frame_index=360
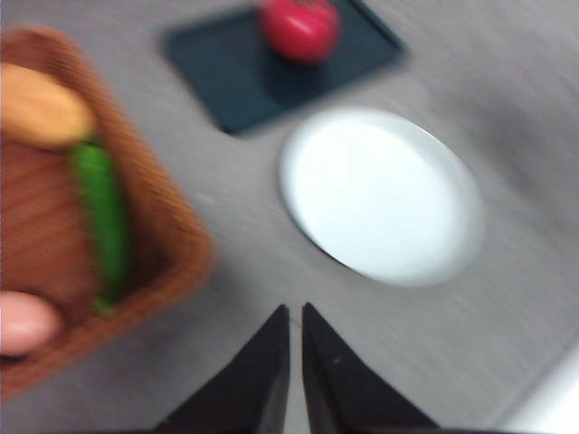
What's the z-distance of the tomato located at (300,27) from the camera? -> 44.9 cm
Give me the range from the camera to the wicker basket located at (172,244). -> 32.8 cm
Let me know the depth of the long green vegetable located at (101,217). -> 33.7 cm
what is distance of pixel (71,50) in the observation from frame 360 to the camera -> 37.6 cm
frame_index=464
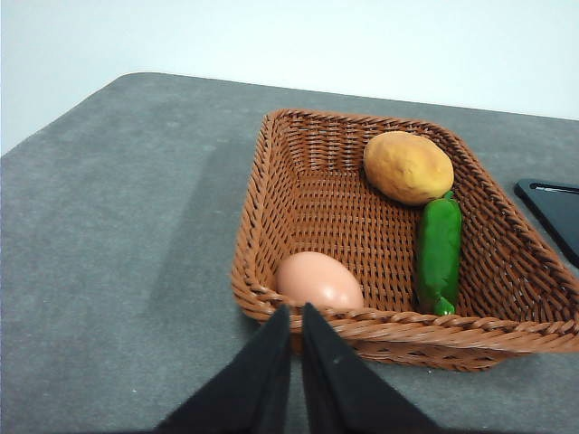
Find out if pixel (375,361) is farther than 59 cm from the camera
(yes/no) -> No
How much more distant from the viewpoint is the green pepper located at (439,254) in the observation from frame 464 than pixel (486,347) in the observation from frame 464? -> 9.6 cm
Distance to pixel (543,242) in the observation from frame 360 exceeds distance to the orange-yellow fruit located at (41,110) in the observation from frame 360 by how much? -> 7.8 cm
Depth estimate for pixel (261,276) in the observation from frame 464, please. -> 23.8 cm
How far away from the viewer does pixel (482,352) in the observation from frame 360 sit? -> 35.8 cm
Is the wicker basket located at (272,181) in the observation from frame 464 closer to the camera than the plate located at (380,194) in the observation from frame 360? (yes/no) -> Yes
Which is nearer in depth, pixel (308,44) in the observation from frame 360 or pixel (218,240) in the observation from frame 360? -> Pixel (218,240) in the observation from frame 360
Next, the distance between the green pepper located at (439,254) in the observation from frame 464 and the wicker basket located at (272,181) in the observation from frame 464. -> 13.5 cm
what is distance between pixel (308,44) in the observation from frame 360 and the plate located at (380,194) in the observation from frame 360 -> 18.9 cm
